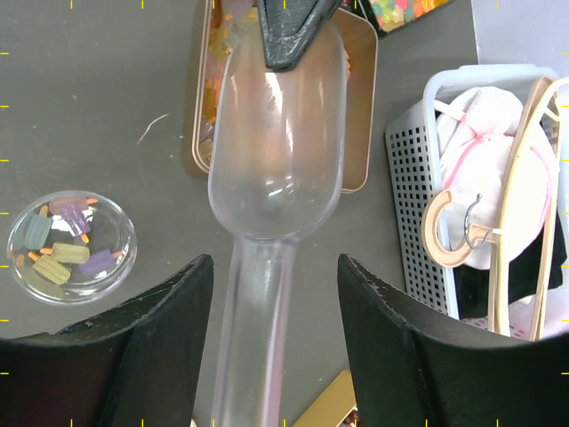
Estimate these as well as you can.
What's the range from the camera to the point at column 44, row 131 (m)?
0.287m
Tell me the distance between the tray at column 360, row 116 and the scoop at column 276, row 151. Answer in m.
0.261m
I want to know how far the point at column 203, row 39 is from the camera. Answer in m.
0.294m
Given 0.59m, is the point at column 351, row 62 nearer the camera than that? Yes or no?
Yes
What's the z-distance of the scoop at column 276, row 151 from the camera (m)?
0.157m
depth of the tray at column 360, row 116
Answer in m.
0.389m
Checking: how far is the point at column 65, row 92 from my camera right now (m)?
0.293m
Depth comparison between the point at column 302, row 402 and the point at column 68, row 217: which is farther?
The point at column 302, row 402
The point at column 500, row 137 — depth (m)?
0.397m
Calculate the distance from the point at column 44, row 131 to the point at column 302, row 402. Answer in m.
0.384m
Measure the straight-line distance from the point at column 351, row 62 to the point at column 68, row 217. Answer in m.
0.341m
